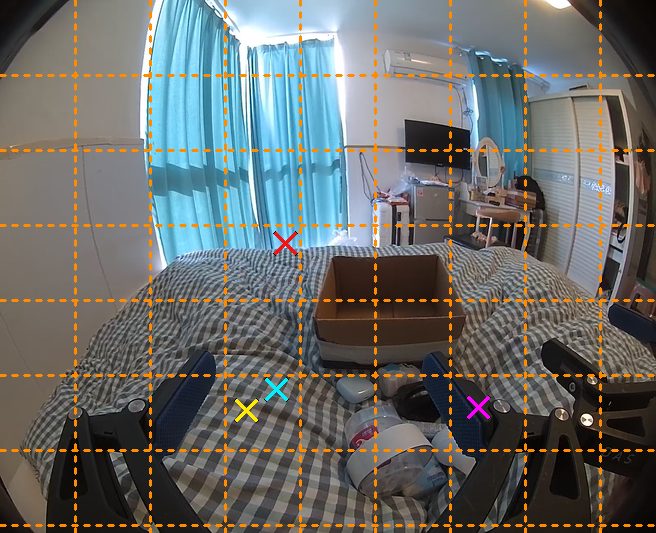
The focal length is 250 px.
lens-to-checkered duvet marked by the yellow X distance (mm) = 226
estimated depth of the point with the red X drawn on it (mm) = 2633
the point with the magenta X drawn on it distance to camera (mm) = 61
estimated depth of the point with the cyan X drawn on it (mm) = 273
